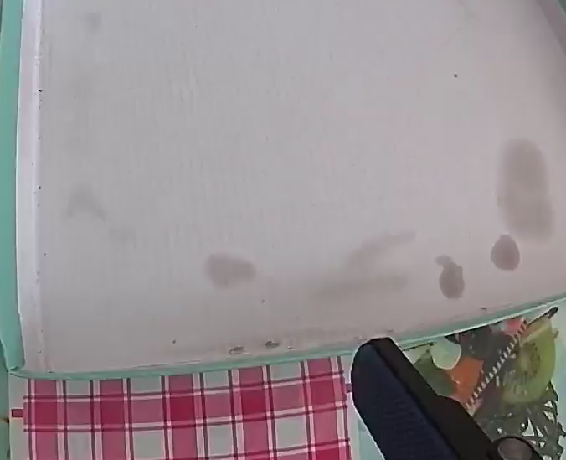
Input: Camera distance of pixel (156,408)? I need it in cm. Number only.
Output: 17.5
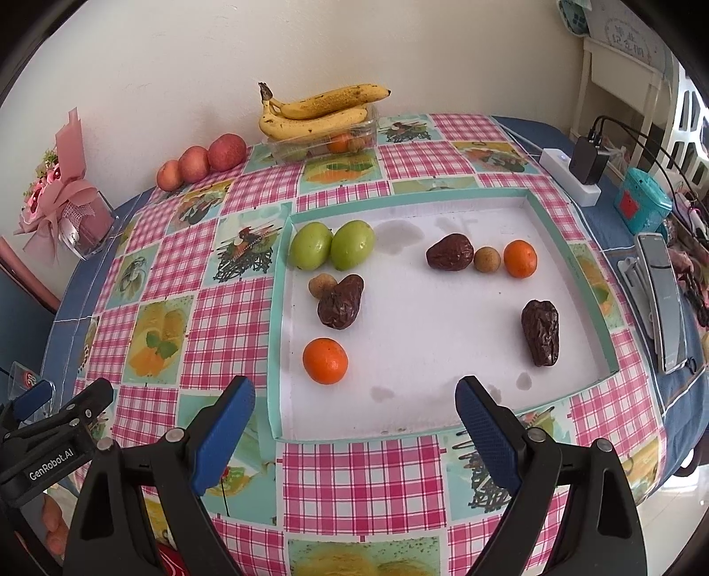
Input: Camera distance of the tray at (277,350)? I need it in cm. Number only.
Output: 21.5
